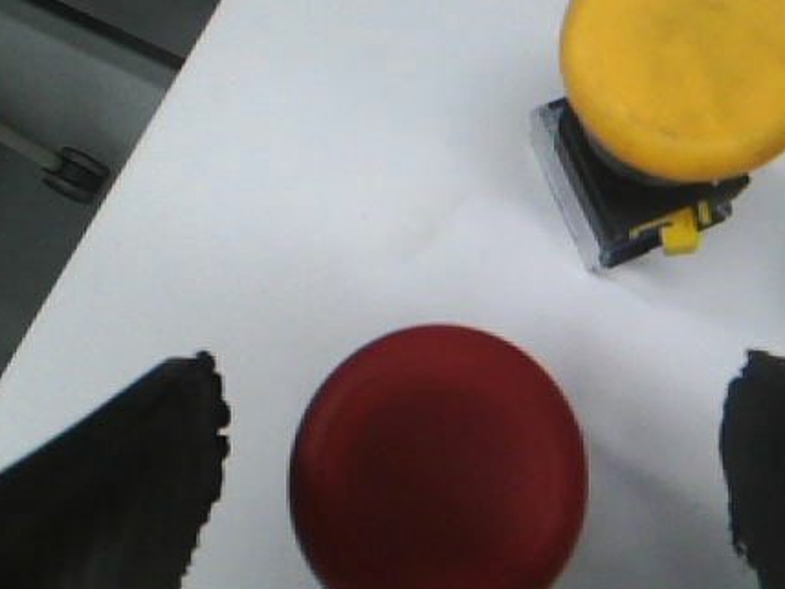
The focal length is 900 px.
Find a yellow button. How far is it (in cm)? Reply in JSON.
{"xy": [692, 37], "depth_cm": 12.8}
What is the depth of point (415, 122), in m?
0.206
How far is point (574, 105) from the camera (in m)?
0.131
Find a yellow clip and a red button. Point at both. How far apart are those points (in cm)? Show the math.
Yellow clip: at (681, 230), depth ≈ 16.2 cm
Red button: at (435, 487), depth ≈ 11.3 cm
Offset across the image ≈ 5.2 cm
Depth offset = 16.2 - 11.3 = 4.9 cm
Distance = sqrt(offset across the image^2 + depth offset^2) = sqrt(5.2^2 + 4.9^2) = 7.1 cm
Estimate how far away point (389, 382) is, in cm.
11.8
